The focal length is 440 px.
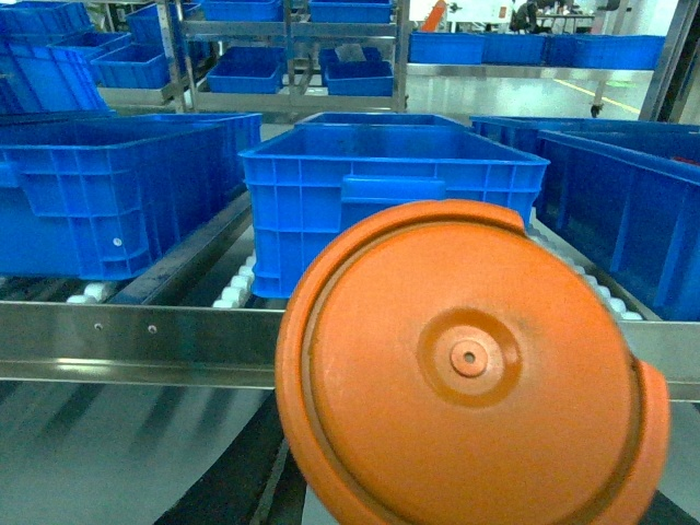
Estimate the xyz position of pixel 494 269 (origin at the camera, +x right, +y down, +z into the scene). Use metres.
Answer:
(0.021, 0.000, 0.068)

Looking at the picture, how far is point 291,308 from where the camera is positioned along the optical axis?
6.9 centimetres

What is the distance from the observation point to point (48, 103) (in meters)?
1.032

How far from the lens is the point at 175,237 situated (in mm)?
643

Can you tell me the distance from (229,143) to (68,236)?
0.535 m

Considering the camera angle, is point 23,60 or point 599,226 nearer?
point 599,226

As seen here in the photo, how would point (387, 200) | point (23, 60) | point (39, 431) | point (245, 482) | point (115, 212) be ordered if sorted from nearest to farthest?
point (245, 482), point (387, 200), point (115, 212), point (39, 431), point (23, 60)

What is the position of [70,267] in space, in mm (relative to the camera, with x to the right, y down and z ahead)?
(-352, -7, 535)

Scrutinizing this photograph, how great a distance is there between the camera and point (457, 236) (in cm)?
6.8

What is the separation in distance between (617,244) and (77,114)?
1210mm

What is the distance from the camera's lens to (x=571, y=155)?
2.338 feet

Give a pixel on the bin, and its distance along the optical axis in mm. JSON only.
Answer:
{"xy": [383, 176], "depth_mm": 431}

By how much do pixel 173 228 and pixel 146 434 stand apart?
38.8 centimetres

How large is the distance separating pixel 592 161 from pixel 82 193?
675mm

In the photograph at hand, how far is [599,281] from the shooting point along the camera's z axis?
62.2 centimetres

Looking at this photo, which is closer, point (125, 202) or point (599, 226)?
point (125, 202)

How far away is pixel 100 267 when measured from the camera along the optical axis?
20.76 inches

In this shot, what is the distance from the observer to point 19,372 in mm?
484
